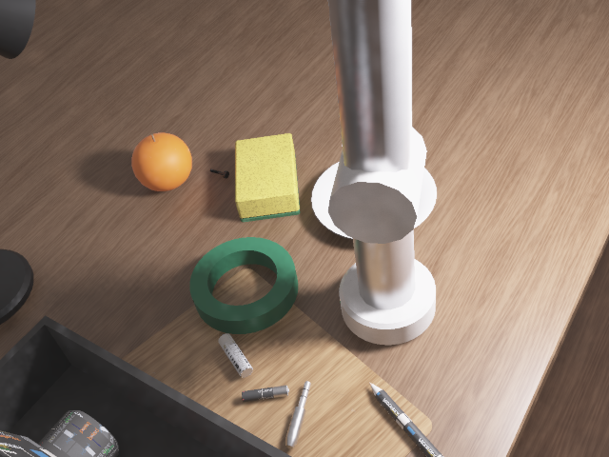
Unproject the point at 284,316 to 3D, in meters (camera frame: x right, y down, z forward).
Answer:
(-0.022, 0.093, 0.765)

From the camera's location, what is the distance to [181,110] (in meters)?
1.037

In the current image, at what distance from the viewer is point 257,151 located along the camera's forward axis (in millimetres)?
896

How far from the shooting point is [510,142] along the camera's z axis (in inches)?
35.55

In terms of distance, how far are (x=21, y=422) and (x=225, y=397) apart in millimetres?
204

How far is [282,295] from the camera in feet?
2.473

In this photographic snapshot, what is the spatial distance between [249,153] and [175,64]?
0.308 meters

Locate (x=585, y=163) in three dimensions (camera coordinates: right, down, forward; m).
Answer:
(0.335, -0.078, 0.861)

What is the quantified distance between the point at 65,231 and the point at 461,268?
0.481m

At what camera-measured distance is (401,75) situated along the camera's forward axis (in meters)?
0.519

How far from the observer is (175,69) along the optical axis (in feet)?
3.644

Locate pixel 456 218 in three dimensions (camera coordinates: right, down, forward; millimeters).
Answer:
(174, -11, 828)

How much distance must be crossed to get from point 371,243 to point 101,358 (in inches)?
10.66

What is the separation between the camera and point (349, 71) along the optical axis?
0.515 m

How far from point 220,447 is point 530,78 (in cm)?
64.8

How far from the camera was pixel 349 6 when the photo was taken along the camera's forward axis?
1.556 feet

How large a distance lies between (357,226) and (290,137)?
1.057 ft

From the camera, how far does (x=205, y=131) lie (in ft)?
3.272
